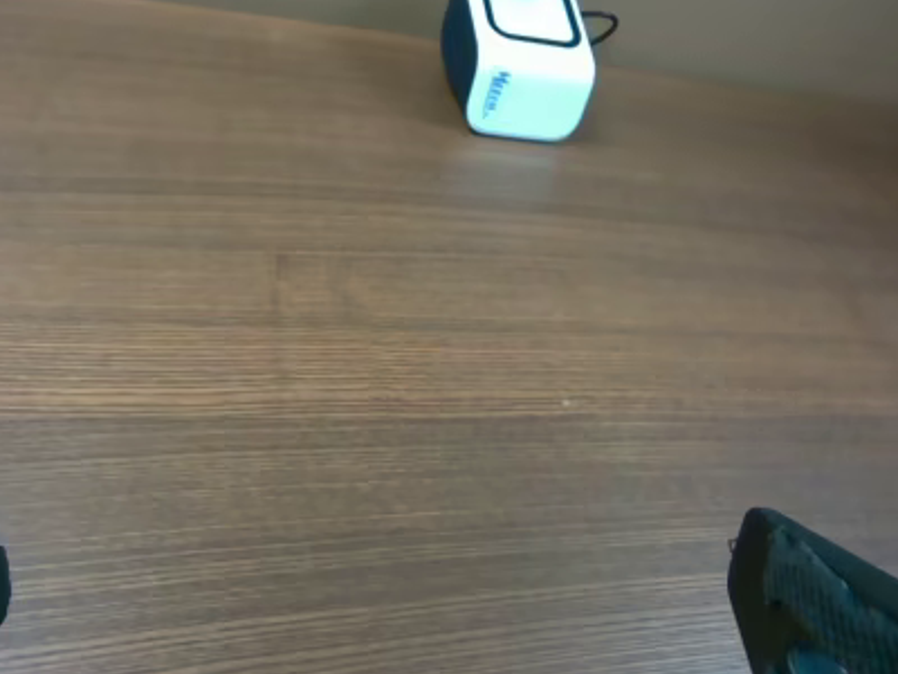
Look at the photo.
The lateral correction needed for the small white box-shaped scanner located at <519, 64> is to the right.
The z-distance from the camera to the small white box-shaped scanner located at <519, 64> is 48.0 cm.
